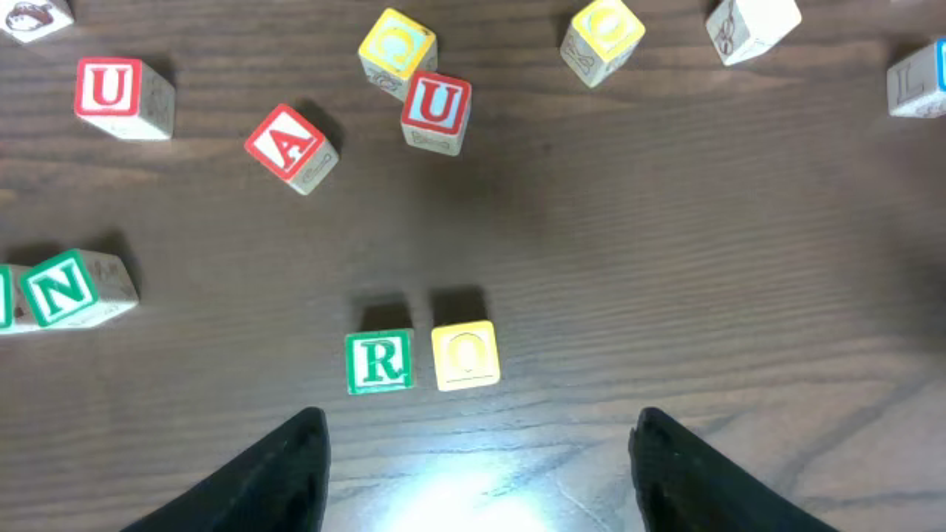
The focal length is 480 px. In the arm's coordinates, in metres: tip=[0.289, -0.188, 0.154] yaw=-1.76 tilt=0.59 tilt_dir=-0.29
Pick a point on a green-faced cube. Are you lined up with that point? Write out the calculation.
Green-faced cube: at (376, 349)
Where the gripper would land: (455, 375)
Offset right in the picture ≈ -0.037 m
Offset up in the picture ≈ 0.012 m
Picture right, in the arm's axes = (cos(yaw), sin(yaw)) = (cos(-1.76), sin(-1.76)) = (-0.188, -0.982)
Picture up, in the arm's axes = (-sin(yaw), cos(yaw)) = (0.982, -0.188)
Move = offset right * picture right + offset up * picture up = -0.037 * (-0.188, -0.982) + 0.012 * (0.982, -0.188) = (0.019, 0.034) m
Target = tip + move = (0.289, -0.188) + (0.019, 0.034) = (0.308, -0.154) m
Length of the move = sqrt(0.019^2 + 0.034^2) = 0.039 m
Lined up (within 0.02 m)? 0.039 >= 0.02, so no
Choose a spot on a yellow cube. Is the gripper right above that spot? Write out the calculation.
Yellow cube: at (464, 342)
Where the gripper would land: (455, 375)
Offset right in the picture ≈ 0.005 m
Offset up in the picture ≈ 0.016 m
Picture right, in the arm's axes = (cos(yaw), sin(yaw)) = (cos(-1.76), sin(-1.76)) = (-0.188, -0.982)
Picture up, in the arm's axes = (-sin(yaw), cos(yaw)) = (0.982, -0.188)
Move = offset right * picture right + offset up * picture up = 0.005 * (-0.188, -0.982) + 0.016 * (0.982, -0.188) = (0.015, -0.008) m
Target = tip + move = (0.289, -0.188) + (0.015, -0.008) = (0.304, -0.196) m
Length of the move = sqrt(0.015^2 + (-0.008)^2) = 0.017 m
Lined up (within 0.02 m)? 0.017 < 0.02, so yes
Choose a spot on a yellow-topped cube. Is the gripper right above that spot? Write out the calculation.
Yellow-topped cube: at (606, 30)
Where the gripper would land: (455, 375)
Offset right in the picture ≈ 0.076 m
Offset up in the picture ≈ 0.175 m
Picture right, in the arm's axes = (cos(yaw), sin(yaw)) = (cos(-1.76), sin(-1.76)) = (-0.188, -0.982)
Picture up, in the arm's axes = (-sin(yaw), cos(yaw)) = (0.982, -0.188)
Move = offset right * picture right + offset up * picture up = 0.076 * (-0.188, -0.982) + 0.175 * (0.982, -0.188) = (0.158, -0.108) m
Target = tip + move = (0.289, -0.188) + (0.158, -0.108) = (0.447, -0.296) m
Length of the move = sqrt(0.158^2 + (-0.108)^2) = 0.191 m
Lined up (within 0.02 m)? 0.191 >= 0.02, so no
